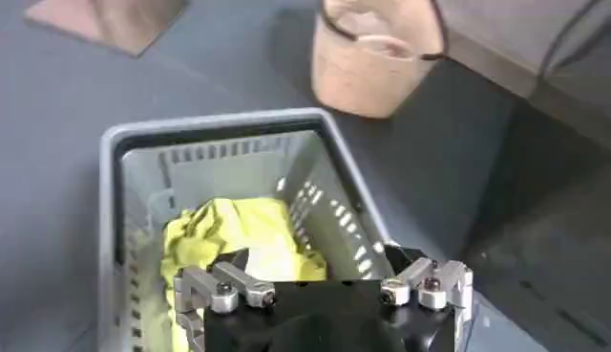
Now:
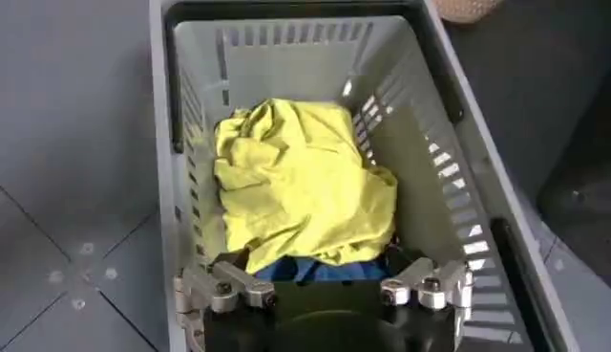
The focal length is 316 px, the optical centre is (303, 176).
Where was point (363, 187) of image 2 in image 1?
[299, 270]
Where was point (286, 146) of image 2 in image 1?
[225, 242]
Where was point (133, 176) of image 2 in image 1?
[81, 283]
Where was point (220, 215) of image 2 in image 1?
[166, 312]
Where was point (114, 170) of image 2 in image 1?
[61, 279]
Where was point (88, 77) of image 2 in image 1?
[42, 191]
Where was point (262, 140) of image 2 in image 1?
[204, 237]
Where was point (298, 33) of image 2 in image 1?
[229, 149]
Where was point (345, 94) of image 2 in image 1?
[279, 189]
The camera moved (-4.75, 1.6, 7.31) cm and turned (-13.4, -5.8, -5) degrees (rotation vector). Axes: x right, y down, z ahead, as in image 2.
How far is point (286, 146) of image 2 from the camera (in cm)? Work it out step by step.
Same point in image 1: (225, 242)
Lens distortion: small
Corrected for the turn = (225, 242) rotated by (13.4, 5.8, 5) degrees = (257, 161)
Disparity in x = 257 - 286 = -29 px
Pixels from centre = 257 - 303 = -46 px
Depth = (focal length × move right - pixels from centre × move ahead) / disparity = (316 × (-4.75) - (-46) × 7.31) / (-29) = (-1501 - (-336.26)) / (-29) = -1164.74 / (-29) = 40.2 cm
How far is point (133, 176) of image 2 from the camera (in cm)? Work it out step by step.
Same point in image 1: (81, 283)
Lens distortion: small
Corrected for the turn = (81, 283) rotated by (13.4, 5.8, 5) degrees = (129, 185)
Disparity in y = 185 - 176 = 9 px, too small to triangulate
Depth by eye ≈ 45.1 cm
